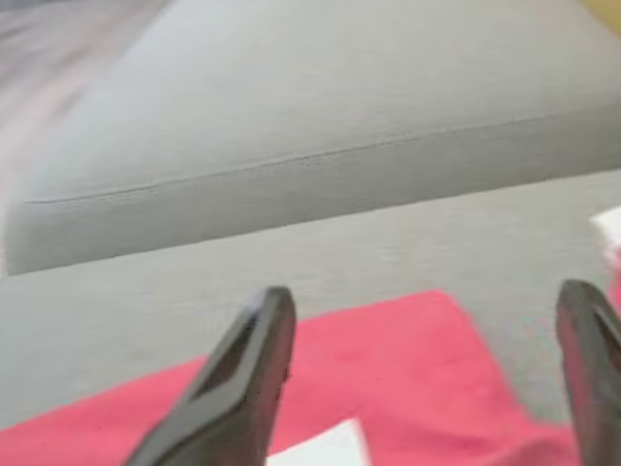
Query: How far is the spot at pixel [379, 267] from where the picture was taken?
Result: 27.4 cm
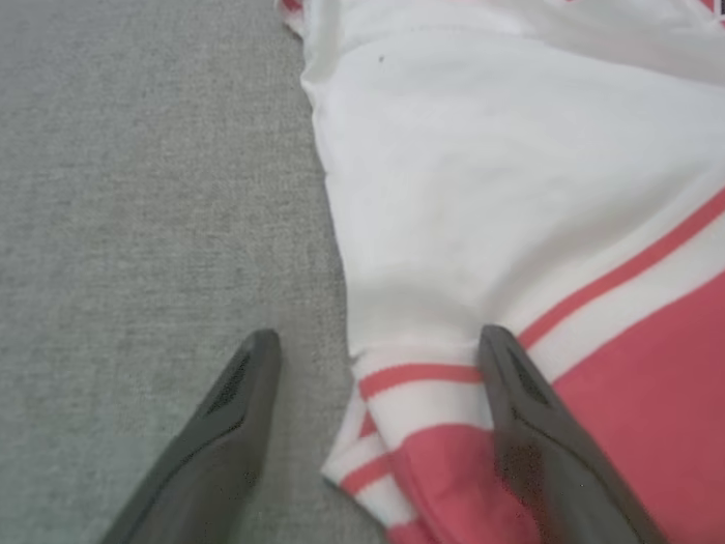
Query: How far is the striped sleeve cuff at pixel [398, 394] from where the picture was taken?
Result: 8.9 cm
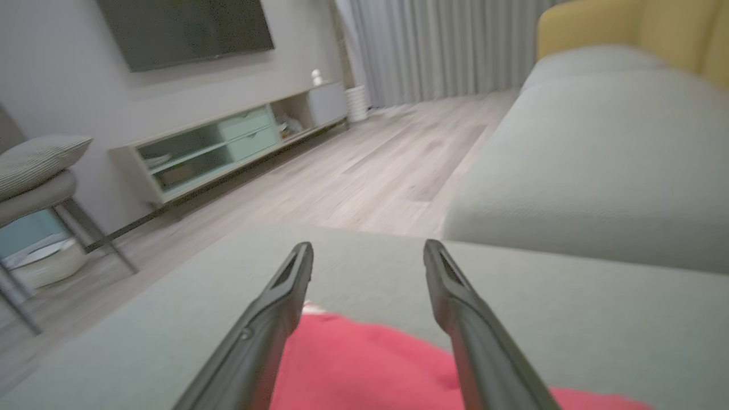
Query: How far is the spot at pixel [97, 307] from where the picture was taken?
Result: 112.3 cm
